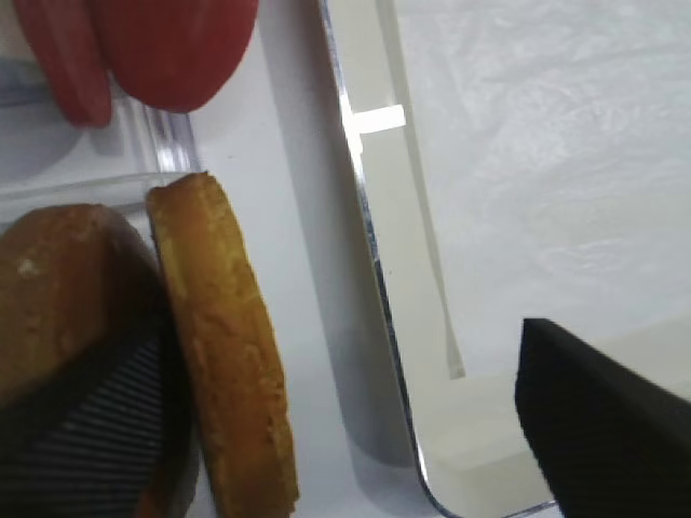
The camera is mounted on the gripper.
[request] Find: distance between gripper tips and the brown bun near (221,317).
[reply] Approximately 0.032 m
